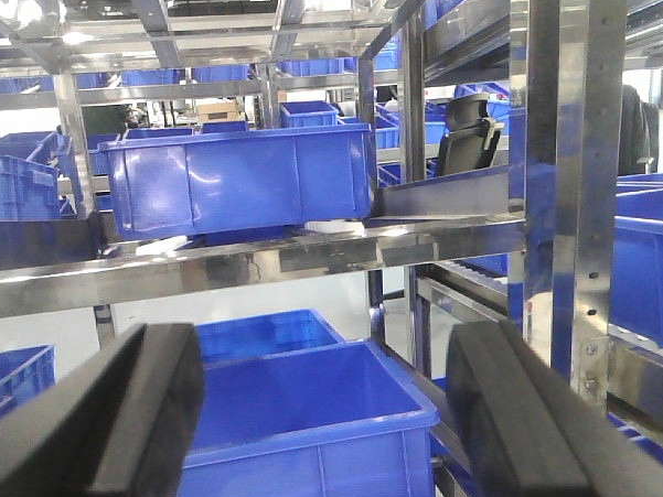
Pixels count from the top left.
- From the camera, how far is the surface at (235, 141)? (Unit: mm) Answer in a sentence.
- The surface at (235, 141) sits about 926 millimeters away.
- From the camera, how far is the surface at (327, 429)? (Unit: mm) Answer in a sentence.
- The surface at (327, 429) sits about 641 millimeters away.
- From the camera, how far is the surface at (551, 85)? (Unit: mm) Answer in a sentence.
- The surface at (551, 85) sits about 588 millimeters away.
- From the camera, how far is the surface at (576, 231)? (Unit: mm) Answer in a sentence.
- The surface at (576, 231) sits about 658 millimeters away.
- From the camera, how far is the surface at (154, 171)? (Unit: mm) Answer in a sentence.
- The surface at (154, 171) sits about 914 millimeters away.
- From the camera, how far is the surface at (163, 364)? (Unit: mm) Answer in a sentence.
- The surface at (163, 364) sits about 101 millimeters away.
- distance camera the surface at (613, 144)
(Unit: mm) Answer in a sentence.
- That's 636 millimeters.
